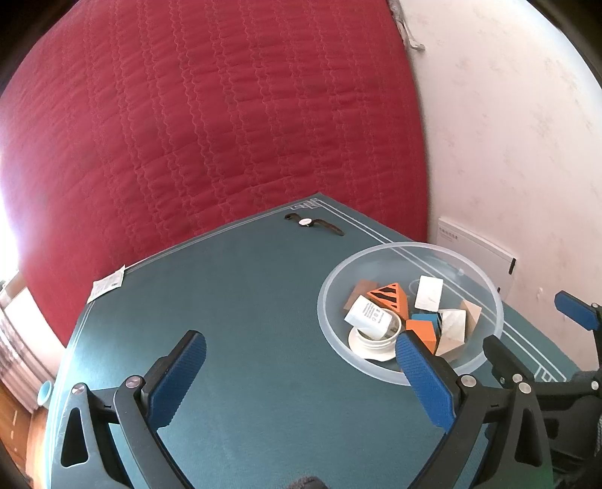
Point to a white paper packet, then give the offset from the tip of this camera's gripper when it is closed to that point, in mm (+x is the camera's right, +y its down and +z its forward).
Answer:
[107,284], offset (-535, 19, 339)

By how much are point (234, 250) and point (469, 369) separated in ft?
1.503

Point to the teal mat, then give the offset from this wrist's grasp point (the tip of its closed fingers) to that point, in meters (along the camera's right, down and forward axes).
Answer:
[244, 301], offset (-0.086, 0.020, 0.207)

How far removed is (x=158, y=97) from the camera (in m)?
0.401

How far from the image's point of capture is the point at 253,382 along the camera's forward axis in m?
0.223

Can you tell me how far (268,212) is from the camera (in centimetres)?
62.2

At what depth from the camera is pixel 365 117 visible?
610 millimetres

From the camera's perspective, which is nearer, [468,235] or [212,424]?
[212,424]

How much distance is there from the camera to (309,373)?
0.221 metres

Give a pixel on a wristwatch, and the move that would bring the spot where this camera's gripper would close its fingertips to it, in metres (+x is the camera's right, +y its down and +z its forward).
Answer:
(312, 222), offset (0.020, -0.125, 0.359)

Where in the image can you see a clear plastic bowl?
(485, 290)

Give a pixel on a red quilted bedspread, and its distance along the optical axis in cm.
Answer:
(207, 113), 47.3 cm

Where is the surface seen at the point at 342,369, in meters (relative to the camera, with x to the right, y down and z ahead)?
(0.041, 0.107, 0.218)

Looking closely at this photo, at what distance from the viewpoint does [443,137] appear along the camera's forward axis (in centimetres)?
65.3

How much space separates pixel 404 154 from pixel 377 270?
0.624 meters

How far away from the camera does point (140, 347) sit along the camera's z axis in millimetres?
285

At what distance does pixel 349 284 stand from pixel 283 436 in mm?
202

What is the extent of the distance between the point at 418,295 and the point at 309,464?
8.31 inches

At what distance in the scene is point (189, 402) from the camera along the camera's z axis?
0.206 metres

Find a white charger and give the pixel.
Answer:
[368,314]

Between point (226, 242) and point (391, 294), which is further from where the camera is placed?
point (226, 242)

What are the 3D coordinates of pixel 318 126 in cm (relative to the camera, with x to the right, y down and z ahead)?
(4.6, -40.1, 58.7)

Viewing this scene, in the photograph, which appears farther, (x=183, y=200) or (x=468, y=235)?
(x=468, y=235)
